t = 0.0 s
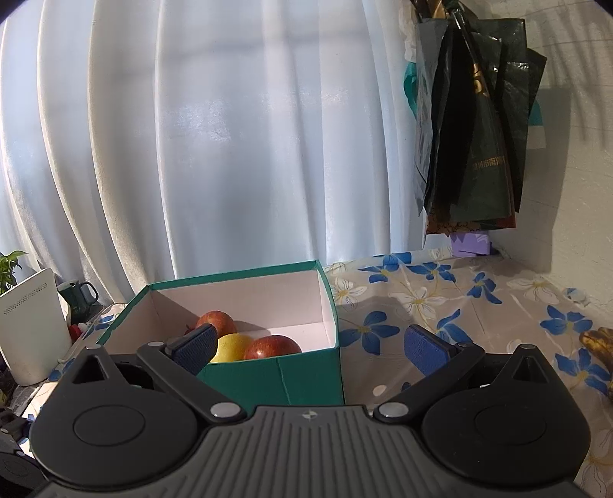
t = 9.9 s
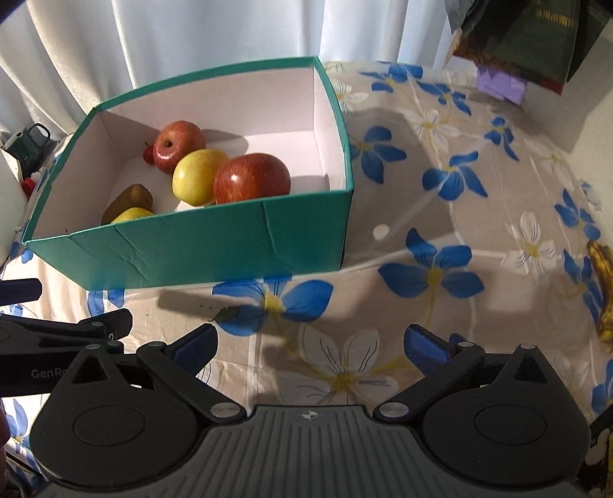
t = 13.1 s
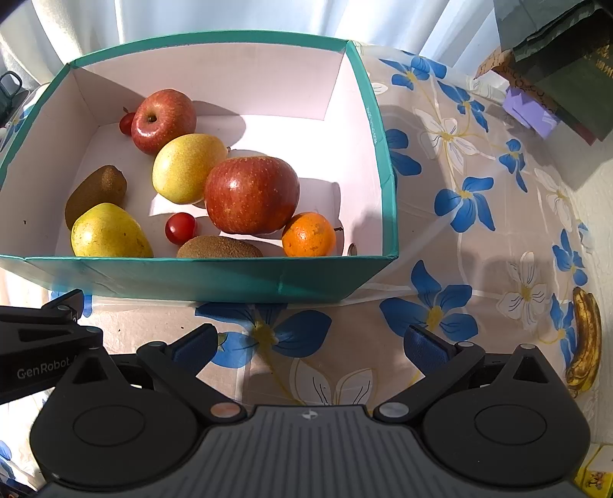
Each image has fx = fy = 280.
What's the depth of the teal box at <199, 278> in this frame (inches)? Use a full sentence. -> Relative to the camera, the teal box at <199, 278> sits at a depth of 5.6 inches.
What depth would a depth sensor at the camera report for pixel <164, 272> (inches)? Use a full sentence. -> The camera sees pixel <164, 272> at a depth of 5.1 inches.
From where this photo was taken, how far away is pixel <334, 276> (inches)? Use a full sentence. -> In camera coordinates, pixel <334, 276> has a depth of 5.9 inches.
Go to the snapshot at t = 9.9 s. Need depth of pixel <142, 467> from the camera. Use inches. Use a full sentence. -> In camera coordinates, pixel <142, 467> has a depth of 1.3 inches.
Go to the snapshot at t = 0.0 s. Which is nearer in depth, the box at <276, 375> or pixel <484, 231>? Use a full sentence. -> When the box at <276, 375> and pixel <484, 231> are compared by distance to the camera, the closer is the box at <276, 375>.
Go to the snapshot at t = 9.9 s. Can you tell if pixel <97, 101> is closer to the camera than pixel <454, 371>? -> no
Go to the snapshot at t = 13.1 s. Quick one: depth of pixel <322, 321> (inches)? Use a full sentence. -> The depth of pixel <322, 321> is 8.9 inches.
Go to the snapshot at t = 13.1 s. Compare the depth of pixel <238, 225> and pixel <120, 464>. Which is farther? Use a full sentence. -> Comparing pixel <238, 225> with pixel <120, 464>, the object at greater depth is pixel <238, 225>.
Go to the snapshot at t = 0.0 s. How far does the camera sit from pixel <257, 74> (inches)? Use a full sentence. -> In camera coordinates, pixel <257, 74> has a depth of 18.8 inches.
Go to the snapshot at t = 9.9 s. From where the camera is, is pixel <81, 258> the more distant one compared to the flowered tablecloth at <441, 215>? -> no
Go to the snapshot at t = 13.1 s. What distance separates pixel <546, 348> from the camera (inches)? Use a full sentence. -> The image puts pixel <546, 348> at a depth of 9.9 inches.
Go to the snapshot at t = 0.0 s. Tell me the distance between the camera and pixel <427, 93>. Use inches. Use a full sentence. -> Pixel <427, 93> sits 13.2 inches from the camera.
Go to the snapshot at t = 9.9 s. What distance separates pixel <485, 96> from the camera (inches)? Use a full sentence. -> Seen from the camera, pixel <485, 96> lies at a depth of 16.4 inches.
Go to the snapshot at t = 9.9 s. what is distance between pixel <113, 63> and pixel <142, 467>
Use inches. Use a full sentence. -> The distance from pixel <113, 63> to pixel <142, 467> is 22.1 inches.
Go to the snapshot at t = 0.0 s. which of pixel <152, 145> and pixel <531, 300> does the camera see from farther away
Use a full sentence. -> Out of pixel <152, 145> and pixel <531, 300>, the one further from the camera is pixel <152, 145>.
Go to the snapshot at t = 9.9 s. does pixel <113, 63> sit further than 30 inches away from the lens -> no
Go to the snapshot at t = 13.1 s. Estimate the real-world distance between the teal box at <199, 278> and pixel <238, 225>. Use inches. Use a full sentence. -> The Euclidean distance from the teal box at <199, 278> to pixel <238, 225> measures 2.3 inches.
